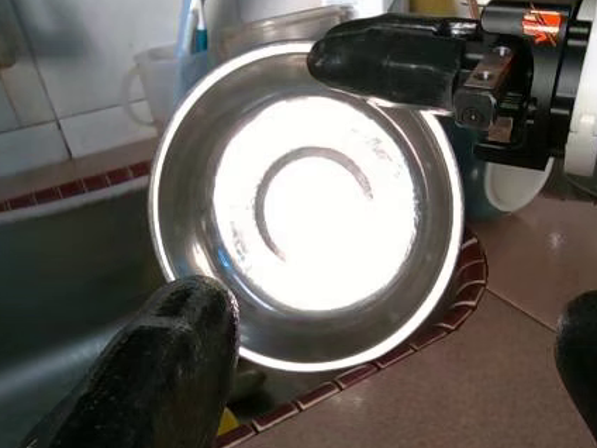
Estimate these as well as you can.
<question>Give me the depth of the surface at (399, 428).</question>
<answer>21.6 cm</answer>
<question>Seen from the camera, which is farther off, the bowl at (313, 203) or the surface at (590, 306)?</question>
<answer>the bowl at (313, 203)</answer>
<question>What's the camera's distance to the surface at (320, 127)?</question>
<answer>27.7 cm</answer>
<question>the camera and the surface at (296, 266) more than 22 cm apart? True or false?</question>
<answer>true</answer>
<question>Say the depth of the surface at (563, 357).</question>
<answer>9.6 cm</answer>
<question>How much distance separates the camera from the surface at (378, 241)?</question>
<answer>27.7 cm</answer>
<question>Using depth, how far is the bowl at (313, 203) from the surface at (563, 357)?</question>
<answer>19.9 cm</answer>
